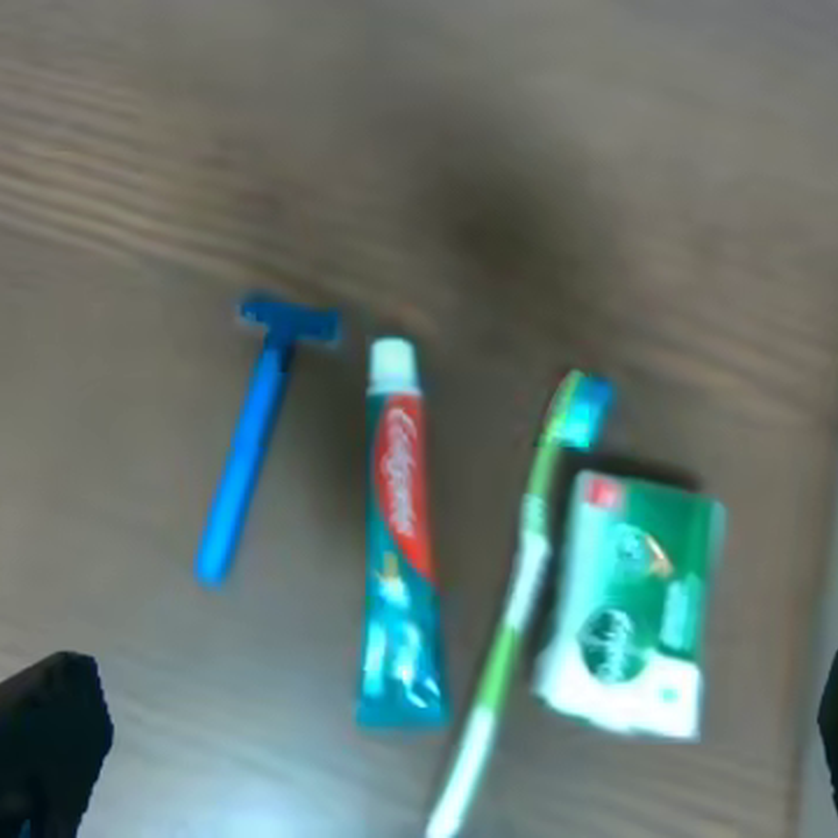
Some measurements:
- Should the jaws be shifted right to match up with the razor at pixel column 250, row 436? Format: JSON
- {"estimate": false}
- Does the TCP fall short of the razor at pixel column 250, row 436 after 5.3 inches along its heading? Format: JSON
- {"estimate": true}
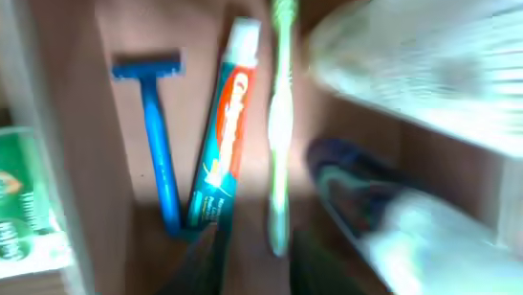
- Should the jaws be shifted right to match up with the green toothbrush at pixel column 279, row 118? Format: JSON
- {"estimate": true}
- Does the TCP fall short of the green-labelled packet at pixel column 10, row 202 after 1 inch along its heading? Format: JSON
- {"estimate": true}
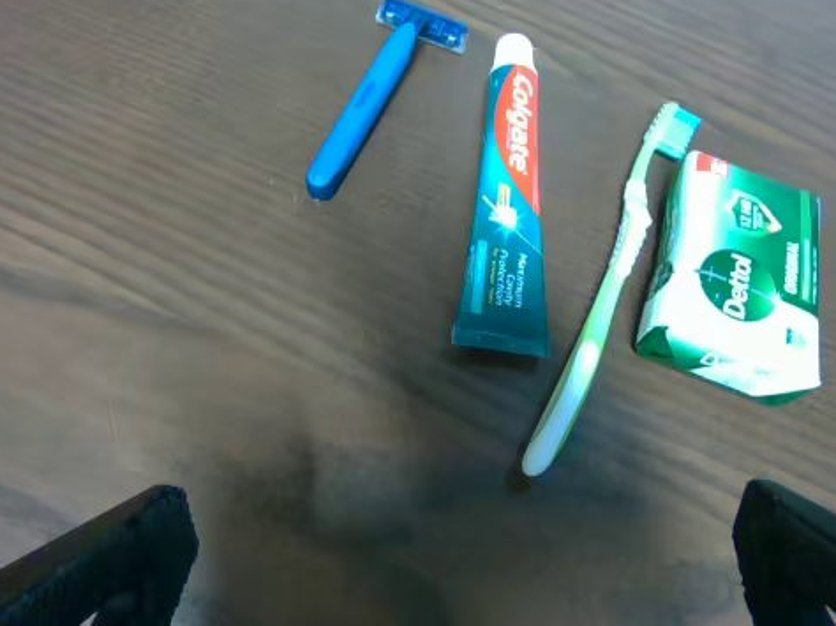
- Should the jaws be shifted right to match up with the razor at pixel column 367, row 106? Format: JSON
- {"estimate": false}
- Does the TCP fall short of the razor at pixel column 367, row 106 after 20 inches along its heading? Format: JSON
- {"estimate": false}
